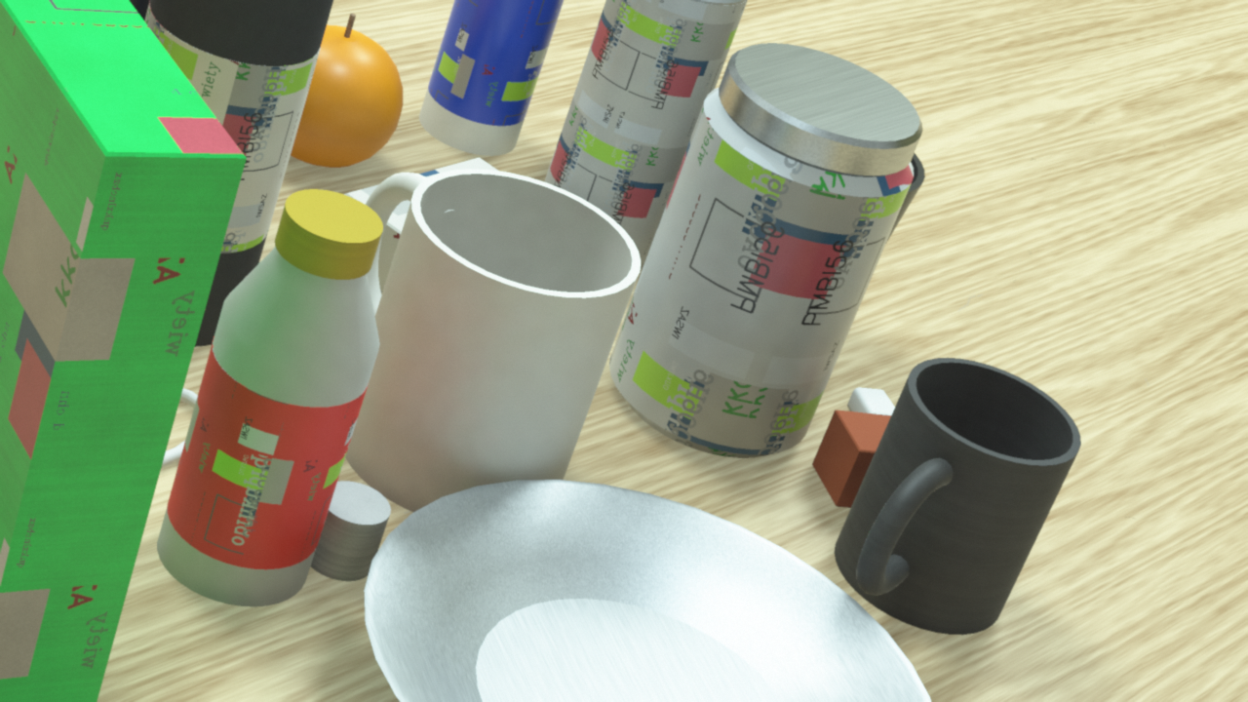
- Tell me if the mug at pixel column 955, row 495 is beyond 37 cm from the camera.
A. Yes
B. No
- A
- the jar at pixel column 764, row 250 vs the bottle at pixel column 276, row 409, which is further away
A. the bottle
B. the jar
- B
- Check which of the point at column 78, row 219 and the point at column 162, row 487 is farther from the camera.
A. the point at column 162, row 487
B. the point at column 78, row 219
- A
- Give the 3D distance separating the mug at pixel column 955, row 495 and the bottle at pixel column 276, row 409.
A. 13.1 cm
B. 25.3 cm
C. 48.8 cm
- B
